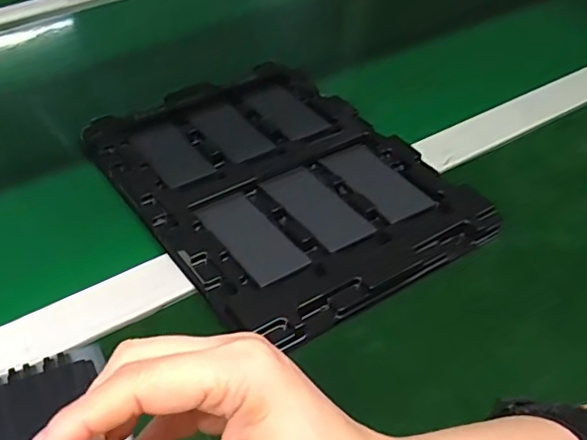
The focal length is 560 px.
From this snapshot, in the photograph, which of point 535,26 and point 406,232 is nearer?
point 406,232

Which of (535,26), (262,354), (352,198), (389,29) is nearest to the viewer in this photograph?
(262,354)

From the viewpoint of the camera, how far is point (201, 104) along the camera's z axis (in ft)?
1.772

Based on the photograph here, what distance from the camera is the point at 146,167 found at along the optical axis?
46.1 centimetres

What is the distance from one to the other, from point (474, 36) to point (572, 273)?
0.998 metres

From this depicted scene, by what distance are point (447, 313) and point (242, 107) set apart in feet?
0.912

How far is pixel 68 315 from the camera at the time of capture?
0.370m

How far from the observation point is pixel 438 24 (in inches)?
55.05

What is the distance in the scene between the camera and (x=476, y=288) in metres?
0.399

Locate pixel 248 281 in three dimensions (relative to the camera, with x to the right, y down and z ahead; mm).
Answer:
(-31, 42, 378)

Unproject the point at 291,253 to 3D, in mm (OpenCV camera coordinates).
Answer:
(-3, 25, 404)

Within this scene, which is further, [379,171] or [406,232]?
[379,171]

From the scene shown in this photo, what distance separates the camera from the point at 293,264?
1.302ft

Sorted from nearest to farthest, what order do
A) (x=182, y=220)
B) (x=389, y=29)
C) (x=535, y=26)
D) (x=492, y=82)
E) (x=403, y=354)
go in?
(x=403, y=354), (x=182, y=220), (x=535, y=26), (x=492, y=82), (x=389, y=29)

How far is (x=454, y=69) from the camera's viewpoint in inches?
55.42

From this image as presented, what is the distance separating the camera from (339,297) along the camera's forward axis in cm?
37.4

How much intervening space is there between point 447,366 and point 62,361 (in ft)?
0.789

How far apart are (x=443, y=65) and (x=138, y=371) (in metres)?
1.371

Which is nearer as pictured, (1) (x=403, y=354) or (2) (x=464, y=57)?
(1) (x=403, y=354)

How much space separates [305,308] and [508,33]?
1.026m

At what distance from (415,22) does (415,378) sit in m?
1.234

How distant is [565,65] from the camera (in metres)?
1.106

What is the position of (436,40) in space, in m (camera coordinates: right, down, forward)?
(0.312, -0.399, 1.420)
